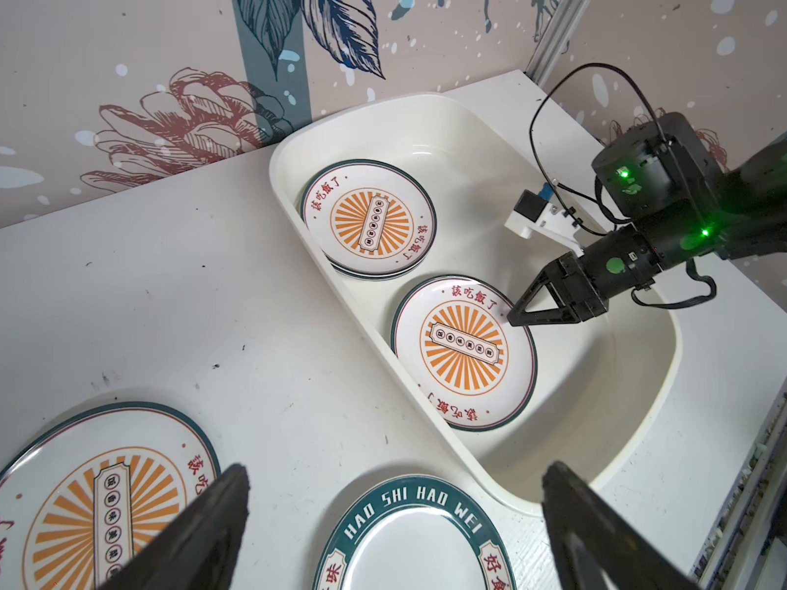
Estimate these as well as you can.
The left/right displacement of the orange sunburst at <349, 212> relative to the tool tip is 0.05 m to the left.
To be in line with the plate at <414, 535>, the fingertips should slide 0.02 m to the right.
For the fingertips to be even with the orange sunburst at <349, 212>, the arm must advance 0.38 m.
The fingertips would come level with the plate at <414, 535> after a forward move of 0.12 m.
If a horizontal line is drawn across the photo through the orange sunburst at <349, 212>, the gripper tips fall below it.
